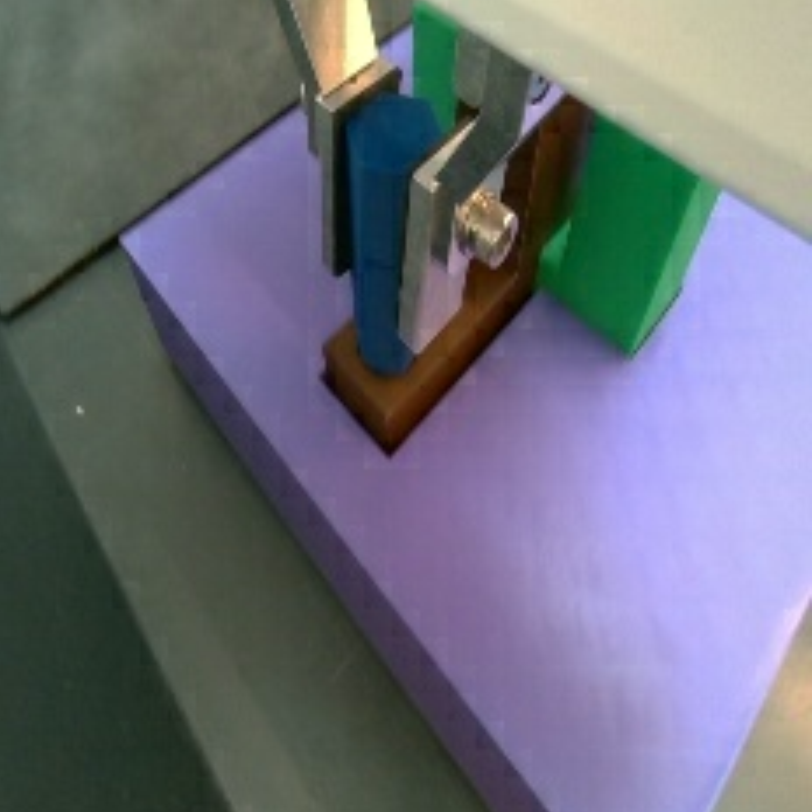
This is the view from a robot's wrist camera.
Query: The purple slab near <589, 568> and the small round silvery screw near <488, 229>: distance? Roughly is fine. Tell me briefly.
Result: Around 8 centimeters, point to point.
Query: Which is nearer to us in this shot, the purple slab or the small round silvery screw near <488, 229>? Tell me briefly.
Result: The small round silvery screw, it seems.
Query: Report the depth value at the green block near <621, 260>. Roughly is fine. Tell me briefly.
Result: Around 16 centimeters.
